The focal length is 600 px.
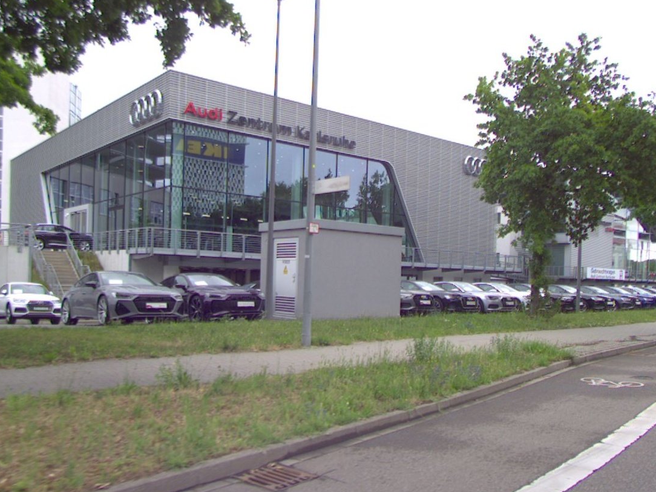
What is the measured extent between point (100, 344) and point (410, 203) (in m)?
35.3

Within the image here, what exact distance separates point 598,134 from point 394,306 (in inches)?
305

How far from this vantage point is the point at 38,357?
8.51 meters

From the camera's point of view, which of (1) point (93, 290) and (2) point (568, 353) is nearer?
(2) point (568, 353)

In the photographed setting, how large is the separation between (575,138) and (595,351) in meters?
7.17

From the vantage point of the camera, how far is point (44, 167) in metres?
48.5

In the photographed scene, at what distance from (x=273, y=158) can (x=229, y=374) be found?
8.65 metres

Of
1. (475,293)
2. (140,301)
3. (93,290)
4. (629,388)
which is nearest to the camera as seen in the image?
(629,388)

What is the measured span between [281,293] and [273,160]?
13.3 ft

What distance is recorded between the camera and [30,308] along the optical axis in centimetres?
2141

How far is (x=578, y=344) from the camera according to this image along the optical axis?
1368cm

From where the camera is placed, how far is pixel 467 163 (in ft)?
156

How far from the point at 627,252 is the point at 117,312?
6394cm

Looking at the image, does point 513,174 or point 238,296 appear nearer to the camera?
point 238,296

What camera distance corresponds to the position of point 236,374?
24.6ft

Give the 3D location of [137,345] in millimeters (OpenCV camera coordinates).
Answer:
(-3261, 1641, 9995)

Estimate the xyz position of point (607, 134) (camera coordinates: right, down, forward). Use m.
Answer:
(8.23, -3.16, 18.65)

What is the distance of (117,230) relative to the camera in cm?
3139

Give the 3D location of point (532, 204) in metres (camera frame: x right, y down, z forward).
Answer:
(7.67, -1.47, 23.47)

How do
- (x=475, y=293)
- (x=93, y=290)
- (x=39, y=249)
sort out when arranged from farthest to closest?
(x=39, y=249), (x=475, y=293), (x=93, y=290)

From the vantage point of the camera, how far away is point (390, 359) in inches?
369

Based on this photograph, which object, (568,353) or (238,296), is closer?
(568,353)

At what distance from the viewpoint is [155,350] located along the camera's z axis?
9.65 m
